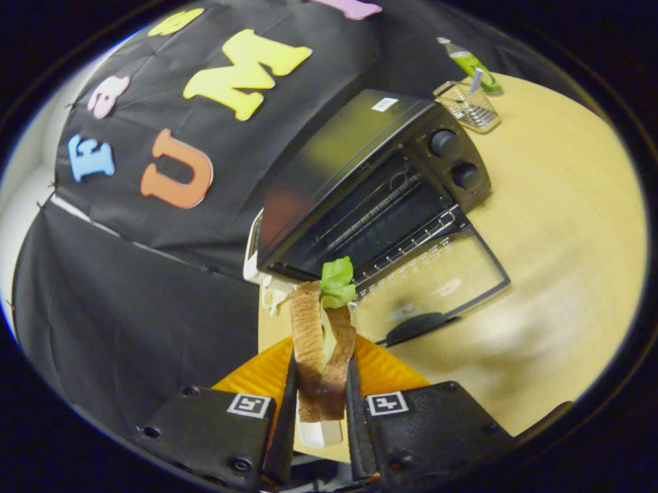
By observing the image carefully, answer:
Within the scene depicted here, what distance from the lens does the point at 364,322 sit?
1.223ft

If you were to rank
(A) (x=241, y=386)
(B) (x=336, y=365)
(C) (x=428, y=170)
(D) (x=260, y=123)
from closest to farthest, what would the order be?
1. (A) (x=241, y=386)
2. (B) (x=336, y=365)
3. (C) (x=428, y=170)
4. (D) (x=260, y=123)

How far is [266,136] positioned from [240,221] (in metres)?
0.381

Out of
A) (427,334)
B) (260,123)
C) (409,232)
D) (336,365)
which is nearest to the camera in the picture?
(336,365)

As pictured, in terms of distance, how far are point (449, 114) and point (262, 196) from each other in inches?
27.21

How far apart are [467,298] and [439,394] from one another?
0.775 feet

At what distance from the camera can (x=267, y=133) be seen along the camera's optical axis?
592 millimetres

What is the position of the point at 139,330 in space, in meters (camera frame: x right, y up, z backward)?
(-0.830, -0.412, -0.650)

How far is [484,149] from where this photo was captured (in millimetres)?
309

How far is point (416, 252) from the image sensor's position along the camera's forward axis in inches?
14.09

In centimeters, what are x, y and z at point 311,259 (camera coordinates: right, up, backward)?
(-2.9, -2.5, -36.7)

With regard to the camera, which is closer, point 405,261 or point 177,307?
point 405,261

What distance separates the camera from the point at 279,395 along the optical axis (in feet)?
0.243

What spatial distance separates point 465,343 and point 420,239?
0.581 feet

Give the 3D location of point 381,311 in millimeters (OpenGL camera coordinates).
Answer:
(89, -125, -358)

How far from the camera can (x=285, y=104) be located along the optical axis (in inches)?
20.87

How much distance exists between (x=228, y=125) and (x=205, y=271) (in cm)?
73.2

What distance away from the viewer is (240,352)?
0.891m

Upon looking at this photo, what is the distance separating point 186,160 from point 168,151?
0.087 m

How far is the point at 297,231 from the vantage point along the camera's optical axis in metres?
0.269

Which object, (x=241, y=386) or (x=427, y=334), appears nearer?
(x=241, y=386)

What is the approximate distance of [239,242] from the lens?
0.879m

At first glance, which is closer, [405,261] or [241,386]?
[241,386]
